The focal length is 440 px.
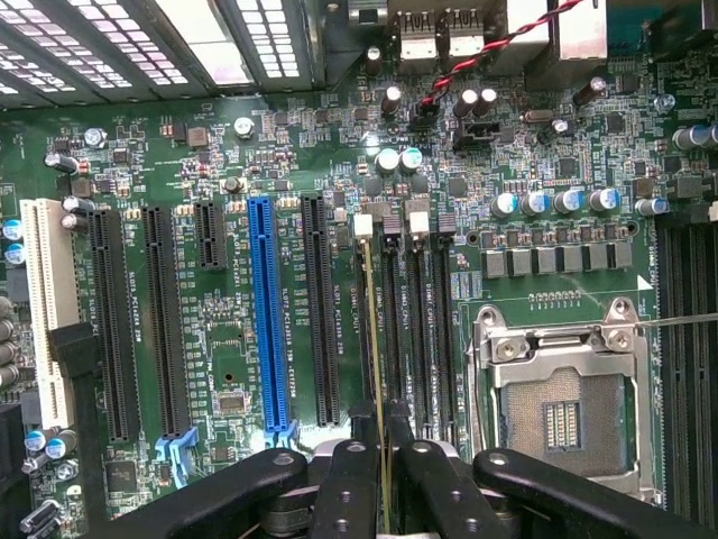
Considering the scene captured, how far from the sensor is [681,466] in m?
0.183

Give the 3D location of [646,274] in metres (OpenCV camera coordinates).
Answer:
(0.120, 0.000, 0.181)

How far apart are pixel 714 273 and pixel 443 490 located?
0.165 m

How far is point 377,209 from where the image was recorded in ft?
0.571

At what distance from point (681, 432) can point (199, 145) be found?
231 mm

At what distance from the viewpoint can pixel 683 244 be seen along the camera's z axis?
0.589 ft

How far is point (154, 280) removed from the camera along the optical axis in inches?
6.76

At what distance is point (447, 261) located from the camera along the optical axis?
17.6 centimetres

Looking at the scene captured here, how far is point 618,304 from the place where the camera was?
0.183 m

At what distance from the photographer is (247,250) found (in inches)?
6.96

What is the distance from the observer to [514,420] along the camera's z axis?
18.0cm

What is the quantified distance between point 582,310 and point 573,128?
0.243ft

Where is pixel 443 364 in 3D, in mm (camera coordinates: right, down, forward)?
(35, 36, 179)

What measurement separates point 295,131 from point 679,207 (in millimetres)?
161

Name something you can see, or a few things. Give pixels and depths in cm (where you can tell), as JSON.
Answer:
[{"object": "ram", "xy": [375, 338]}, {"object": "CPU socket", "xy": [562, 410], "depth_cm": 18.1}]
